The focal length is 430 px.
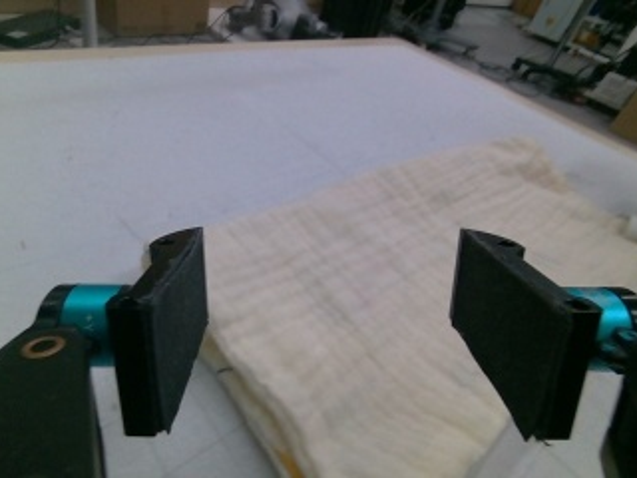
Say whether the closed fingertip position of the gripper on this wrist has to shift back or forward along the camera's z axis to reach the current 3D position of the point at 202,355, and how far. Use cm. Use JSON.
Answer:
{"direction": "forward", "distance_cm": 4.6}

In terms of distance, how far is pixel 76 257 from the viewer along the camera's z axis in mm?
179

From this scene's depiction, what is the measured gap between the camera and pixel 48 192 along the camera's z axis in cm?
20.6

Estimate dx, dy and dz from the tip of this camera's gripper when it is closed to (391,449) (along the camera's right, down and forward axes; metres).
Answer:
(0.023, 0.066, 0.038)

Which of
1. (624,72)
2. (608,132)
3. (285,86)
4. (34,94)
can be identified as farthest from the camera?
(624,72)

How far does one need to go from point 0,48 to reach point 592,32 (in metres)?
4.196

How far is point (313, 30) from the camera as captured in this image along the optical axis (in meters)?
2.302

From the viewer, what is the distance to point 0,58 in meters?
0.297

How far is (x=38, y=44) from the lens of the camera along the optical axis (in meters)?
1.774

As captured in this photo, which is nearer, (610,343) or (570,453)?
(610,343)

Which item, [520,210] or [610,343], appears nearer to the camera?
[610,343]

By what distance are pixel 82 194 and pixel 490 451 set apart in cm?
21.4

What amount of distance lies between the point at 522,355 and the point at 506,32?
16.720ft

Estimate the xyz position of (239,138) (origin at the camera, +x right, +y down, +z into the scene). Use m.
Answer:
(-0.054, -0.068, 0.291)

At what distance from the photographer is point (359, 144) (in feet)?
1.074

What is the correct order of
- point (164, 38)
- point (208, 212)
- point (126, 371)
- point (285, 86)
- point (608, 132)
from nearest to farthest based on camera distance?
point (126, 371), point (208, 212), point (285, 86), point (164, 38), point (608, 132)

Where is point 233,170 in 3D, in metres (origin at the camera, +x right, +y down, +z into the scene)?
(-0.052, -0.042, 0.260)

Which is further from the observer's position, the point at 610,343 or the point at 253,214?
the point at 253,214

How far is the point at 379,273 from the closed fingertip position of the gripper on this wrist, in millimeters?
112

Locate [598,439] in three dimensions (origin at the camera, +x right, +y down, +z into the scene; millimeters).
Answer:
(111, 80, 178)

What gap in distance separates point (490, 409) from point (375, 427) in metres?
0.052

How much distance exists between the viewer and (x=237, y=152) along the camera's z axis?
0.909 feet

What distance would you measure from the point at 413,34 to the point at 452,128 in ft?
10.576

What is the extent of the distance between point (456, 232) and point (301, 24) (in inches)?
92.51

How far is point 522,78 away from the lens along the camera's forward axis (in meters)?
3.175

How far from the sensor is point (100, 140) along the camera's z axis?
0.250 m

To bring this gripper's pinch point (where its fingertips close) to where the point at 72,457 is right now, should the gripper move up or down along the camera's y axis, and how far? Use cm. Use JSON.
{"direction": "down", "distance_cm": 1.6}
